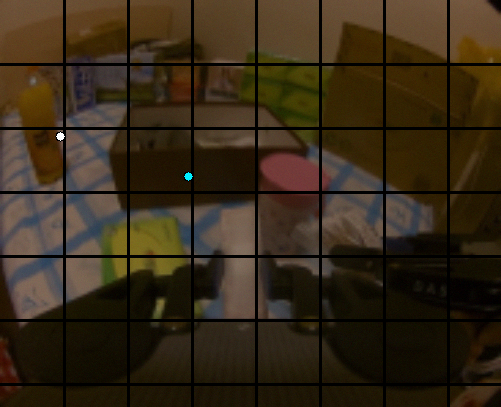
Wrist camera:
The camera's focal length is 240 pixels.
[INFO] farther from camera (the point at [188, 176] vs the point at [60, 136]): The point at [60, 136]
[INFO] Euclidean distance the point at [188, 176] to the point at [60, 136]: 564 mm
